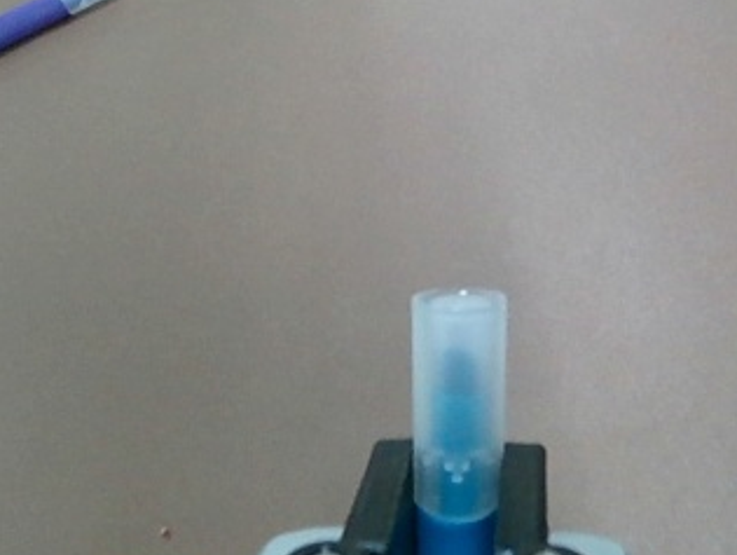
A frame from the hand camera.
Along the viewing direction, how far away is the blue marker at [459, 413] (centimeters)? Leave out the unit.
Answer:
14.6
Along the viewing direction, how far away is the spot at pixel [312, 200] (centimeters)? Leave out the unit.
Answer:
39.9
Along the viewing direction, how far away is the spot at pixel [548, 410] (centimeters)? Leave out the unit.
Answer:
32.5
Along the viewing direction, how far away is the spot at pixel [197, 78] (centimeters)? Leave out the unit.
Answer:
45.5
Along the viewing direction, how far away is the spot at pixel [363, 244] (centimeters)? Leave out the unit.
Answer:
38.1
